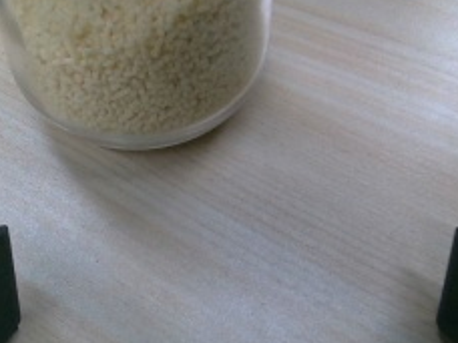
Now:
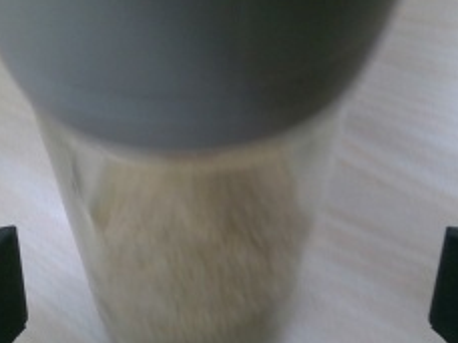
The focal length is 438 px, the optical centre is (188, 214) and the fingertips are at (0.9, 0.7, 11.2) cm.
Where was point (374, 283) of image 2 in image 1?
[354, 76]
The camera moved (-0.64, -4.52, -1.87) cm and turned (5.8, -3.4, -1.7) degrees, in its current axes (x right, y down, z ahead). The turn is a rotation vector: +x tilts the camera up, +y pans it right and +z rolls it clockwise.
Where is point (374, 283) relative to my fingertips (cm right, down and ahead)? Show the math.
Match in image 1: (354, 76)
Lens distortion: small
With the camera's turn undone = (354, 76) rotated by (-5.8, 3.4, 1.7) degrees = (383, 126)
Disparity in y = 126 - 283 = -157 px
Pixels from centre = 126 - 214 = -88 px
Depth = (focal length * move down - pixels from centre * move ahead) / disparity = (438 * (-4.52) - (-88) * (-1.87)) / (-157) = (-1979.76 - 164.56) / (-157) = -2144.32 / (-157) = 13.7 cm
Right of the camera = (x - centre x) * depth / focal length = (374 - 188) * 13.7 / 438 = 5.8 cm
Down from the camera = (y - centre y) * depth / focal length = (283 - 214) * 13.7 / 438 = 2.2 cm
From the fingertips = (right, down, depth) - fingertips = (5.8, 2.2, 13.7) - (0.9, 0.7, 11.2) = (4.9, 1.5, 2.5) cm
Would closing now pinch that exact spot? no
